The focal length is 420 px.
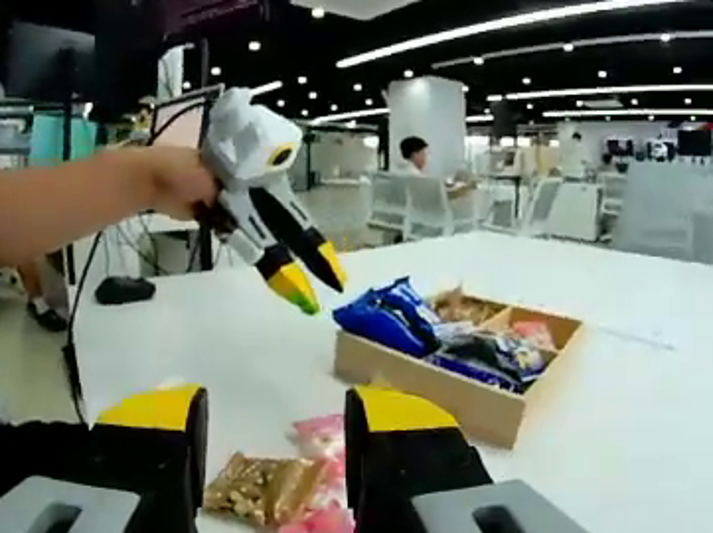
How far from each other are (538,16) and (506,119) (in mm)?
1158

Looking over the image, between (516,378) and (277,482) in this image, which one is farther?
(516,378)

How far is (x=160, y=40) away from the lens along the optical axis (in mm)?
812

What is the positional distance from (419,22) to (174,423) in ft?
16.645

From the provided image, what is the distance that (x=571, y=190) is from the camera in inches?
190.34

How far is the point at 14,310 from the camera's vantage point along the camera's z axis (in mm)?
2117

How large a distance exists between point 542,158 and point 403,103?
198.3cm

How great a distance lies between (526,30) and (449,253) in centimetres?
467.0

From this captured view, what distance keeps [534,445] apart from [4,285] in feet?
11.092

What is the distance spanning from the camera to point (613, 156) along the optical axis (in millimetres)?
4937

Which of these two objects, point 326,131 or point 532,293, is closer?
point 532,293

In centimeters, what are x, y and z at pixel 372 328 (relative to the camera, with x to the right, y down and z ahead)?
(1.6, 5.9, 39.6)

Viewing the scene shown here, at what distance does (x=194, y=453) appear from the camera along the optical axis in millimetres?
82

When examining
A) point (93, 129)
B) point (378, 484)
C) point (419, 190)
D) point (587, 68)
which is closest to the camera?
point (378, 484)

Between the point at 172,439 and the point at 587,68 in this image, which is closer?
the point at 172,439

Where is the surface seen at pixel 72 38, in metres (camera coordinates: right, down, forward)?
(-1.178, -0.943, 1.254)

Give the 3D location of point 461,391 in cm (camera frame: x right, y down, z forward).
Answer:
(8.6, 10.2, 31.9)

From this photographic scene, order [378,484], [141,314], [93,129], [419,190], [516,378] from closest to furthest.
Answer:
[378,484]
[516,378]
[141,314]
[93,129]
[419,190]

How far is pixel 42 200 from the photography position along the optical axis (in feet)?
0.978

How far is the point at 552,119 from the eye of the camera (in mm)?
5209

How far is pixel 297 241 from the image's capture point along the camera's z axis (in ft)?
1.323

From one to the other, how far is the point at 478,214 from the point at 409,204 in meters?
0.746

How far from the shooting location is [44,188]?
0.299 m
